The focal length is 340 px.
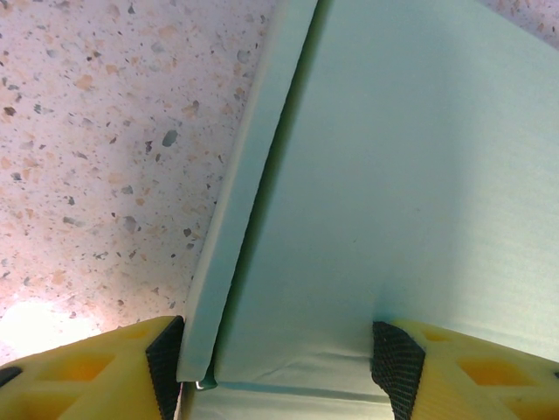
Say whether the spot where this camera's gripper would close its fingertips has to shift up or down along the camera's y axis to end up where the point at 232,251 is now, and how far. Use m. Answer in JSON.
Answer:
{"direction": "up", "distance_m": 0.024}

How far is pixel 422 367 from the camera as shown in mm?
69

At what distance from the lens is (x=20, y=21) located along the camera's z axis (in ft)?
0.288

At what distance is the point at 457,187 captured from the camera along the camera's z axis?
123 mm

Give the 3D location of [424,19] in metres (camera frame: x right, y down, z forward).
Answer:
(0.048, -0.062, 0.111)

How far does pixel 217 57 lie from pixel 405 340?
93mm

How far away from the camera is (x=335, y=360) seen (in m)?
0.106

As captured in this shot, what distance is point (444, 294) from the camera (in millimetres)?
124

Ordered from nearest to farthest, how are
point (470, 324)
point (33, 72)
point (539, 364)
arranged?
point (539, 364)
point (33, 72)
point (470, 324)

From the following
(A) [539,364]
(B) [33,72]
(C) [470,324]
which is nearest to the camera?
(A) [539,364]

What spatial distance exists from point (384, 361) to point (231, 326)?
0.144 ft

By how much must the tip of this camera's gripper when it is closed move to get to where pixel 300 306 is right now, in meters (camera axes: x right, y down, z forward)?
(0.005, -0.005, 0.008)

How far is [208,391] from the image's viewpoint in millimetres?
92

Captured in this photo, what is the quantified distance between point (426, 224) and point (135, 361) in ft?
0.325

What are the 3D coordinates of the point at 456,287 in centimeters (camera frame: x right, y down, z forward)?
(6.6, 2.9, 12.6)

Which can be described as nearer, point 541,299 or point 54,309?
point 54,309

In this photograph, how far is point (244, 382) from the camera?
0.096 metres

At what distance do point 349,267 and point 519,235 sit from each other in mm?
83

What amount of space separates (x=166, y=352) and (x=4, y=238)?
2.29 inches

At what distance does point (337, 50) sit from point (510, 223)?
9.8 centimetres

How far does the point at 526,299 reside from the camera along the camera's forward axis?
5.70 inches

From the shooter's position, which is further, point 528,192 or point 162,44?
point 528,192

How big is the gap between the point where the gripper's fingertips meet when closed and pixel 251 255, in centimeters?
2.3

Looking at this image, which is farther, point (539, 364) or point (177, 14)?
point (177, 14)

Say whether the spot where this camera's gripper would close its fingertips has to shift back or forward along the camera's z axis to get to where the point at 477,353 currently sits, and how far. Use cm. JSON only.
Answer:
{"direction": "back", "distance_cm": 2.4}

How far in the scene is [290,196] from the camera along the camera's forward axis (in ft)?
0.324

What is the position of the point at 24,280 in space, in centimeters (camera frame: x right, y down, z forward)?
(-7.4, 2.0, 9.7)
